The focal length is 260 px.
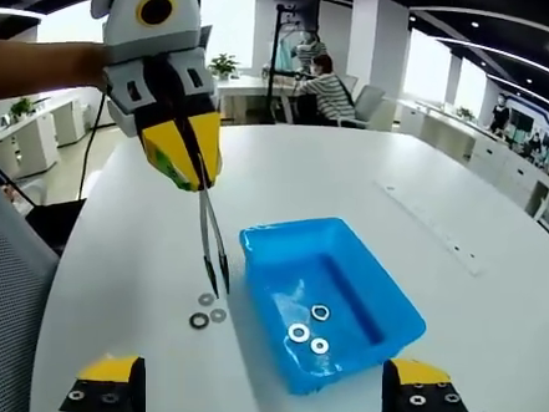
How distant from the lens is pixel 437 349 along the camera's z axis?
0.680ft

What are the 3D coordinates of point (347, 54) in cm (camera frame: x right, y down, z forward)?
(124.4, -263.8, 384.9)

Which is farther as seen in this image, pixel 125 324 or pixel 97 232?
pixel 97 232

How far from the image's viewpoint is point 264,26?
3.504 meters

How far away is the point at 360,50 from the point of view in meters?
3.598

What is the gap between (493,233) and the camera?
1.410 ft

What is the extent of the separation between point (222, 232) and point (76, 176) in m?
2.701

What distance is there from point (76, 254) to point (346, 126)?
2.256 metres

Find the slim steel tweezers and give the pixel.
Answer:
[206,233]

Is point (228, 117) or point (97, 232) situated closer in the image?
point (97, 232)

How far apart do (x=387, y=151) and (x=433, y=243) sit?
0.484 metres

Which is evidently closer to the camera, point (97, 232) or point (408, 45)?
point (97, 232)

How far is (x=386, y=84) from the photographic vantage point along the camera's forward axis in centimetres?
375.1

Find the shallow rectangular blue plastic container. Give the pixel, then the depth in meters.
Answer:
(346,370), 0.145 meters

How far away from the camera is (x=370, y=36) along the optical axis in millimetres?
3324

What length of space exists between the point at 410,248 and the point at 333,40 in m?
4.459

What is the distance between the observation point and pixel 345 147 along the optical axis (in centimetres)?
74.0

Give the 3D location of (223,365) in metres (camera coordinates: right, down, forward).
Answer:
(-0.043, 0.132, 0.188)

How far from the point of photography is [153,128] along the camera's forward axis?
14.2 centimetres
